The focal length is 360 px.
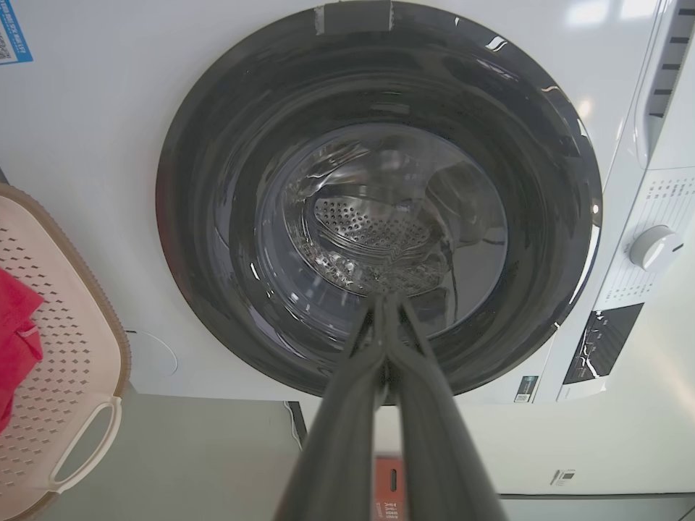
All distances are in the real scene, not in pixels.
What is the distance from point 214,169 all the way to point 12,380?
32.0 cm

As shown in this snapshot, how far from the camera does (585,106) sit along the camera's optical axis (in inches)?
11.46

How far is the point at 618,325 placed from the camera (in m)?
0.456

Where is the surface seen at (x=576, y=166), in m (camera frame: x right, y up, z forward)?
(0.208, 0.086, 0.296)

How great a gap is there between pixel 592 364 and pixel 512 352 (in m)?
0.180

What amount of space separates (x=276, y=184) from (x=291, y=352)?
0.220 m

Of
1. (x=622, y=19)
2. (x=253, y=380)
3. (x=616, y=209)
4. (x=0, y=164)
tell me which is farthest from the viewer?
(x=253, y=380)

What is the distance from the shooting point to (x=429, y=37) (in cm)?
27.3

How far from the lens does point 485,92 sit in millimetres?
283

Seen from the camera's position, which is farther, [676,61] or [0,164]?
[0,164]

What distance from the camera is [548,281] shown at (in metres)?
0.370

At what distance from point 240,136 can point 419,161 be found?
18.1cm

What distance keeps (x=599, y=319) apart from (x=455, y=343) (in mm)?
208

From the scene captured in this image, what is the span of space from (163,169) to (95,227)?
0.501ft

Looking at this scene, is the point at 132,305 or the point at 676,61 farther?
the point at 132,305

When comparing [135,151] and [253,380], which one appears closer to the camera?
[135,151]

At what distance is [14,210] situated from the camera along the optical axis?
35.8 centimetres

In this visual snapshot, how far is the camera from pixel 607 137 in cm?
30.0

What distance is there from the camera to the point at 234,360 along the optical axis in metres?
0.549

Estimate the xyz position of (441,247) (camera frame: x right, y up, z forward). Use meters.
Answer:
(0.119, 0.015, 0.435)

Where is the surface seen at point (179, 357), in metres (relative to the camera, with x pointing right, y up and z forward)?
(-0.253, -0.146, 0.563)

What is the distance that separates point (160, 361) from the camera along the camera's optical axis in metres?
0.575

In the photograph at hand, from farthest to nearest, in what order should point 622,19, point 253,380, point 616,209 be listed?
point 253,380 > point 616,209 > point 622,19
